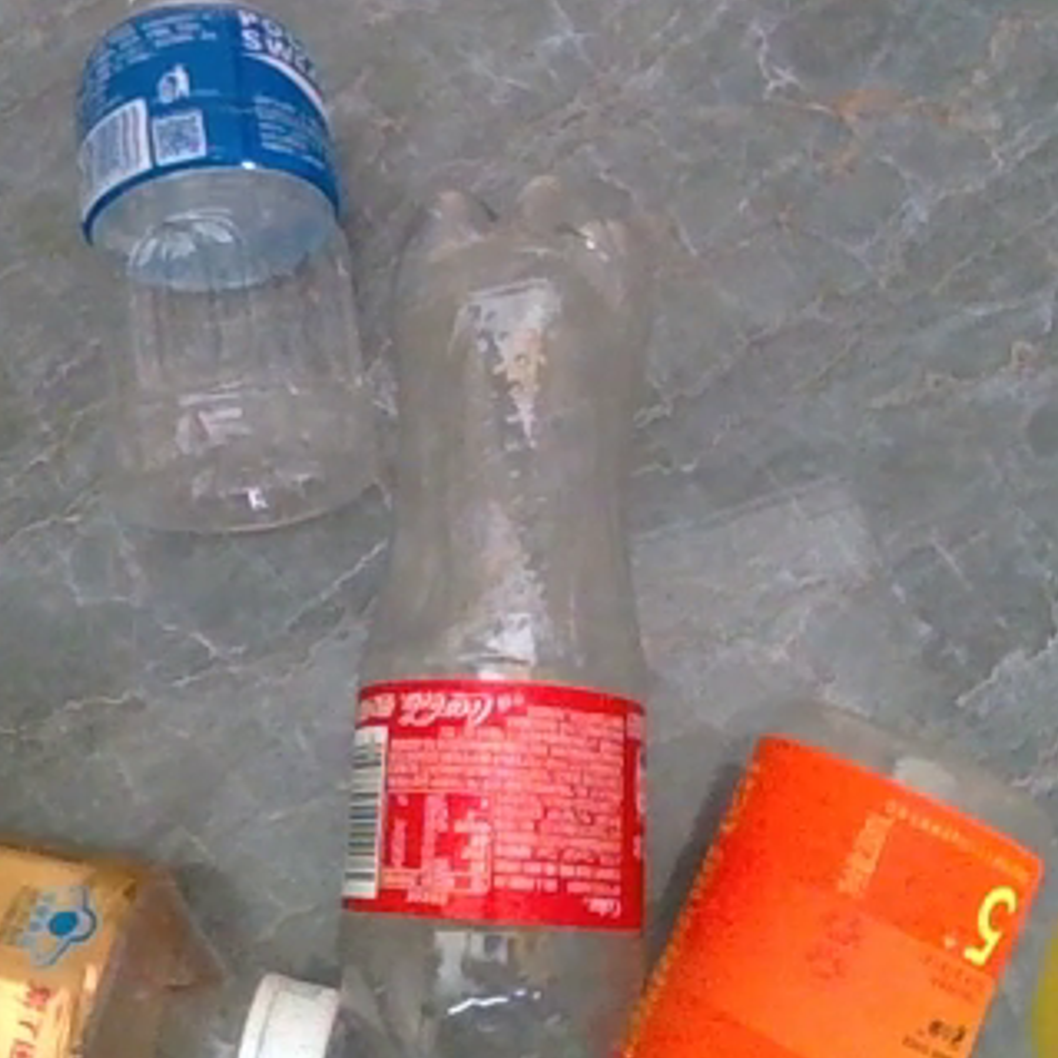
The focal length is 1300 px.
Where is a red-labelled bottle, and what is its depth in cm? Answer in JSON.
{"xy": [499, 804], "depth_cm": 24.7}
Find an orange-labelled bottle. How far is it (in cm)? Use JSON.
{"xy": [824, 990], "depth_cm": 23.2}
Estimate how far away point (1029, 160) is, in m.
0.343
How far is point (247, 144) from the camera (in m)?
0.302
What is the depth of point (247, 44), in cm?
31.3
